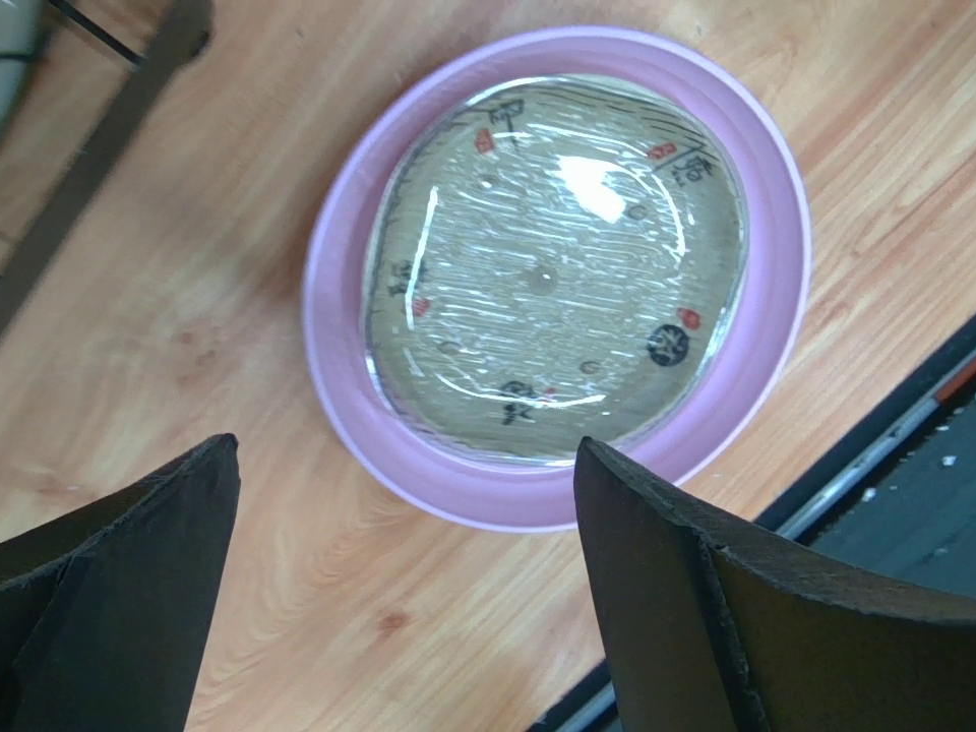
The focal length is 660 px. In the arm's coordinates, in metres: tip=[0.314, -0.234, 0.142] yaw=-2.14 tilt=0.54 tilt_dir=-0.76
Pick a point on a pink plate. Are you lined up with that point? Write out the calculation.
Pink plate: at (497, 496)
Spot straight below the gripper: (377, 323)
Gap right in the picture ≈ 0.053 m
Gap up in the picture ≈ -0.083 m
Picture right, in the arm's axes = (cos(yaw), sin(yaw)) = (cos(-2.14), sin(-2.14)) = (-0.539, -0.842)
Picture up, in the arm's axes = (-sin(yaw), cos(yaw)) = (0.842, -0.539)
Move = gap right * picture right + gap up * picture up = 0.053 * (-0.539, -0.842) + (-0.083) * (0.842, -0.539) = (-0.098, 0.000) m
Target = tip + move = (0.314, -0.234) + (-0.098, 0.000) = (0.216, -0.234) m
Length of the move = sqrt((-0.098)^2 + 0.000^2) = 0.098 m
Lined up (within 0.02 m)? 0.098 >= 0.02, so no
